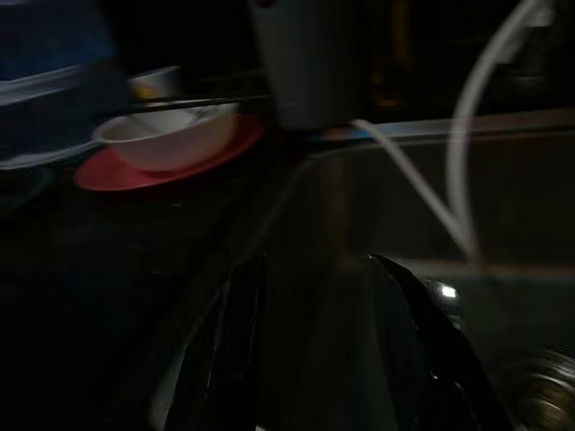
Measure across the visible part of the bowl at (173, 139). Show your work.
True span ≈ 12.3 cm
Edges: (111, 147), (233, 133)
Span in pixels = √((233 - 111)² + (147 - 133)²) = 123 px
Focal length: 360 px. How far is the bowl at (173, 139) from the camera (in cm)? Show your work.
Distance = focal length × true span / span in pixels = 360 × 12.3 / 123 = 36.0 cm
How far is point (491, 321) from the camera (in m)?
0.43
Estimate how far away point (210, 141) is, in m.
0.37
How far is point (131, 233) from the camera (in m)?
0.30
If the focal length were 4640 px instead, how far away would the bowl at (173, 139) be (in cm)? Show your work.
Distance = focal length × true span / span in pixels = 4640 × 12.3 / 123 = 464.0 cm
